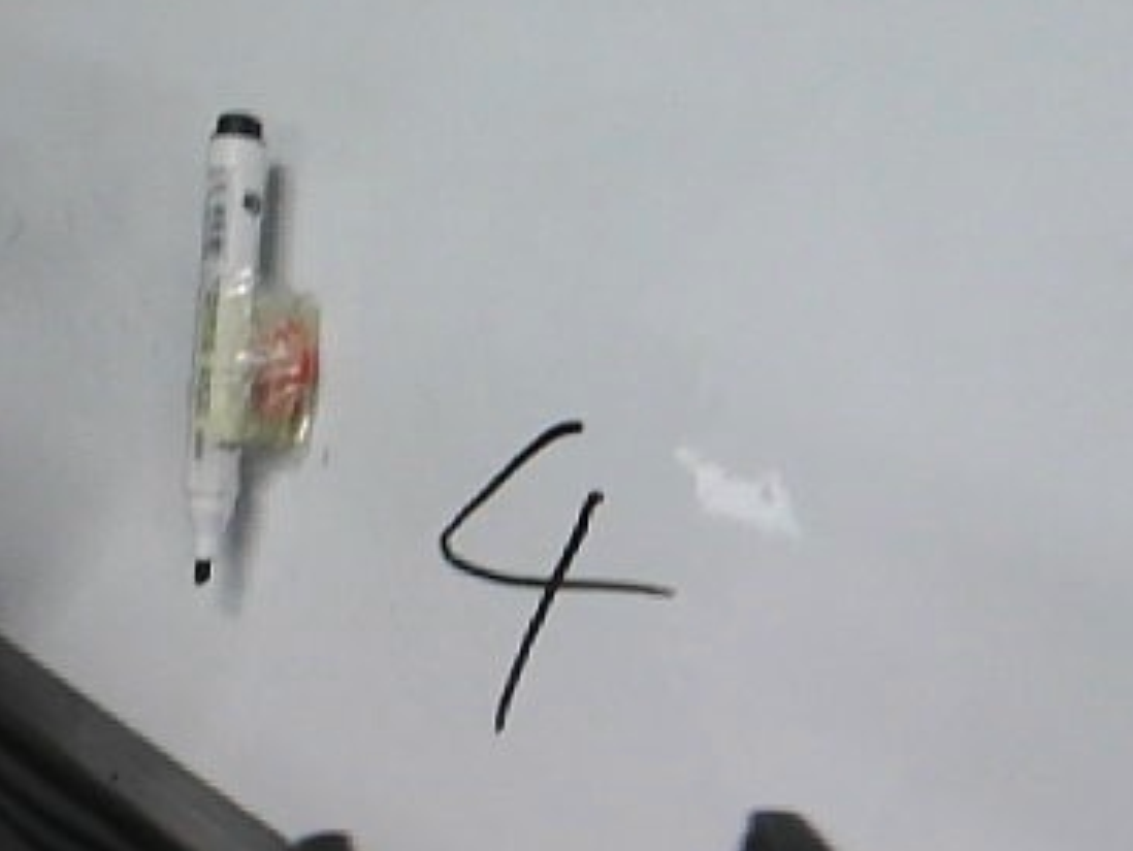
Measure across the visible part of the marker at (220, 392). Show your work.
Actual span ≈ 13.3 cm
Opposite edges: (207, 580), (241, 115)
Span in the image = √((241 − 207)² + (580 − 115)²) = 466 px
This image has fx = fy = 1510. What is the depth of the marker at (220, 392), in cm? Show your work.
Distance = focal length × actual span / span in the image = 1510 × 13.3 / 466 = 43.1 cm
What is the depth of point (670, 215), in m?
0.36
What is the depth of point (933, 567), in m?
0.32
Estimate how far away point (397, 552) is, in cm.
41.3
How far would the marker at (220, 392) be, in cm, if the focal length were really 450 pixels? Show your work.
Distance = focal length × actual span / span in the image = 450 × 13.3 / 466 = 12.8 cm
